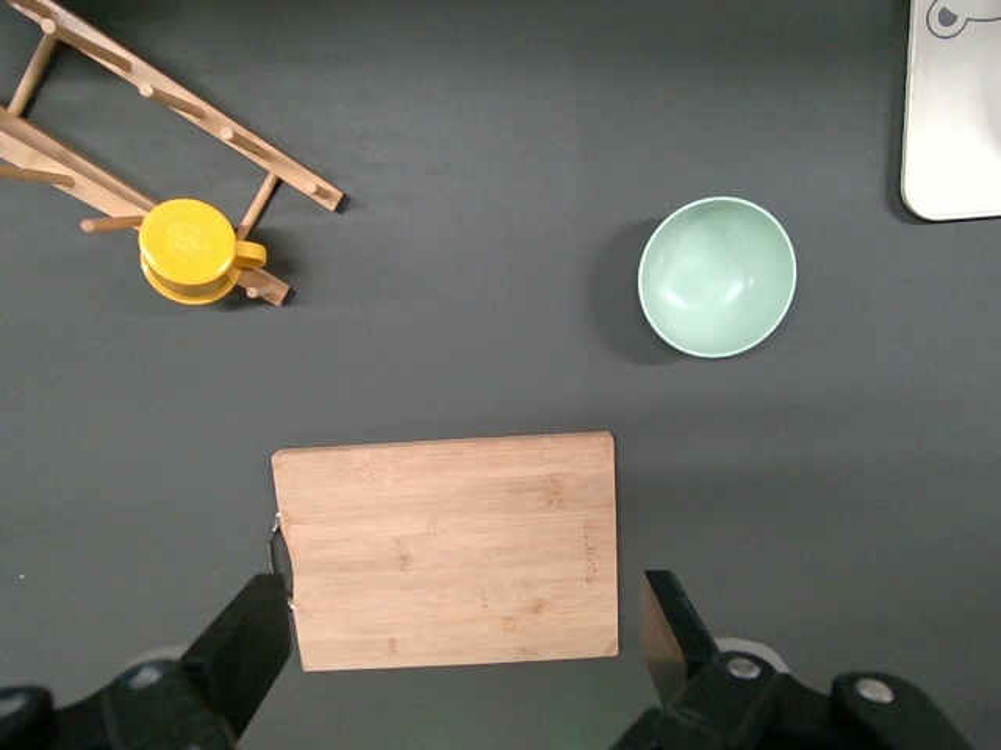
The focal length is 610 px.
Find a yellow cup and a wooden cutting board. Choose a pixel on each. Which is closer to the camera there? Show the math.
Yellow cup: pixel (193, 257), depth ≈ 45.7 cm
Wooden cutting board: pixel (446, 550), depth ≈ 60.3 cm
Depths: 45.7 < 60.3
Answer: yellow cup
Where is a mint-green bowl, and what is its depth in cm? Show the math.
Pixel: (717, 266)
Edges: (717, 197), (717, 357)
Size in the image = 357 - 197 = 160 px
Real size ≈ 13.6 cm
Distance = focal length × real size / size in the image = 610 × 13.6 / 160 = 51.9 cm
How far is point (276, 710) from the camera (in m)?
0.652
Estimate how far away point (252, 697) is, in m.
0.129
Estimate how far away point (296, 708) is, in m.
0.652
